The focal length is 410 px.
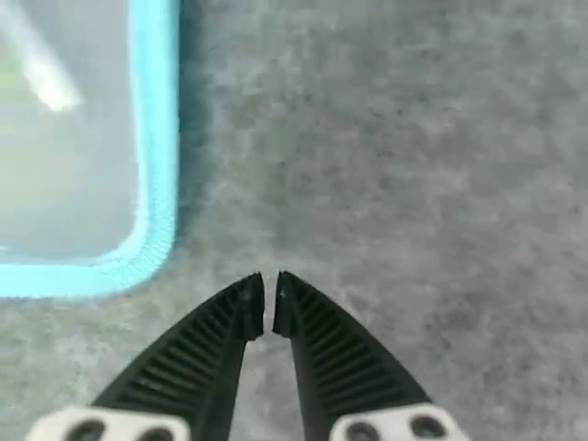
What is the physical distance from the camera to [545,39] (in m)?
0.13

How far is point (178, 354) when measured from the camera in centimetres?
9.3

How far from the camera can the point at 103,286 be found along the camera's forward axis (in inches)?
5.84

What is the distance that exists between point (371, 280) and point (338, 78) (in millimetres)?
70

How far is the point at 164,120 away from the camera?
0.454 ft

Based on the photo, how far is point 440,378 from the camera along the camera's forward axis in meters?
0.15

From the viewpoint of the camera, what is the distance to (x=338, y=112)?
0.452 feet

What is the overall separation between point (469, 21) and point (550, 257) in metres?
0.08

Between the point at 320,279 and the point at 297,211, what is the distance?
0.03 meters

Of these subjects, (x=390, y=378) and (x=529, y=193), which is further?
(x=529, y=193)

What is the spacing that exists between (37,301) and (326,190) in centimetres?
11.1

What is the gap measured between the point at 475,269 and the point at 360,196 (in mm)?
48

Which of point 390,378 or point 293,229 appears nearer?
point 390,378

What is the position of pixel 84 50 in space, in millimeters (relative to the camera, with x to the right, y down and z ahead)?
(-71, -56, 135)

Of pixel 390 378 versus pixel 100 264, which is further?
pixel 100 264

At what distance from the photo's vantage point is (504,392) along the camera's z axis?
15.4 centimetres

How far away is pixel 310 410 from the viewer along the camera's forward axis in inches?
3.24

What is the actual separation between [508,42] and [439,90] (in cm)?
2.6

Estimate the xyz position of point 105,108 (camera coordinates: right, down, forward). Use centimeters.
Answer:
(-6.6, -3.7, 13.8)

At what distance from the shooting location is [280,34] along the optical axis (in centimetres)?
13.4

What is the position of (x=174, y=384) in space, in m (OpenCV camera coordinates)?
(-0.026, 0.033, 0.085)
